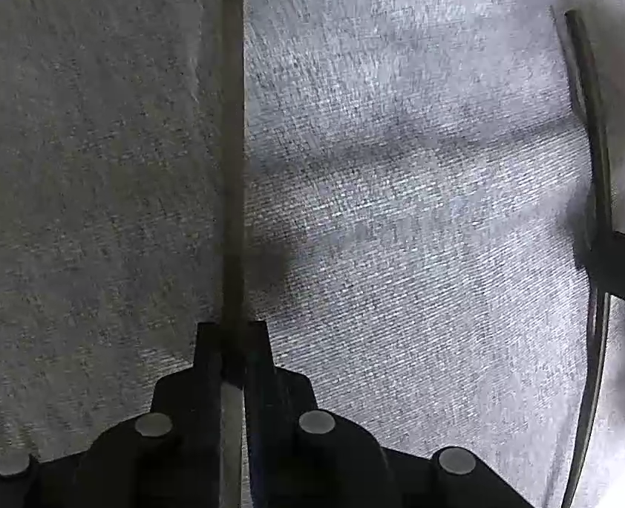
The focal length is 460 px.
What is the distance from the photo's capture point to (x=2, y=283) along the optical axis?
0.100 metres

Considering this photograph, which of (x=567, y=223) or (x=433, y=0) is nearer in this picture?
(x=433, y=0)

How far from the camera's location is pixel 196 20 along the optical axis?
106 mm

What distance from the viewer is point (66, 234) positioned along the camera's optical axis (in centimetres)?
10.4

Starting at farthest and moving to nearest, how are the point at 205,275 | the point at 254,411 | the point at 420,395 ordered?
the point at 420,395 → the point at 205,275 → the point at 254,411

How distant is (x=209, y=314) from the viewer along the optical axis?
0.116 m

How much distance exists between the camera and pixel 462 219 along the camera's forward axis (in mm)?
135

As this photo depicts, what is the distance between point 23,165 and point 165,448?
79 mm

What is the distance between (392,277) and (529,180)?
0.200ft

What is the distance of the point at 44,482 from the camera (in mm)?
61

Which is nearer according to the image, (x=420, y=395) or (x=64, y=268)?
(x=64, y=268)

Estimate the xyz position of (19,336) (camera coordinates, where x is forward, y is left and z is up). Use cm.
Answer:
(10.3, 7.7, -2.4)

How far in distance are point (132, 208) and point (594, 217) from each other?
0.537 ft

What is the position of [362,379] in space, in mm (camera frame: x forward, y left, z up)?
(133, -16, -37)

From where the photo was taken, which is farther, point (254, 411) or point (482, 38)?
point (482, 38)

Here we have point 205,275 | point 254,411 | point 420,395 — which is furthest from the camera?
point 420,395

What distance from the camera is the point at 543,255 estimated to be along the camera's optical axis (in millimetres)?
147

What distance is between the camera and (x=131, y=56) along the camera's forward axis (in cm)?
10.2

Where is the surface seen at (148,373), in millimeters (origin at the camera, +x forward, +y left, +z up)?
(114, 43, -33)

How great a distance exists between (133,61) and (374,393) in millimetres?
117

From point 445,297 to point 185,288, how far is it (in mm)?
77

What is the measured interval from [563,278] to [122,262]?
0.149m

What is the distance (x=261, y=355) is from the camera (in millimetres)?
105
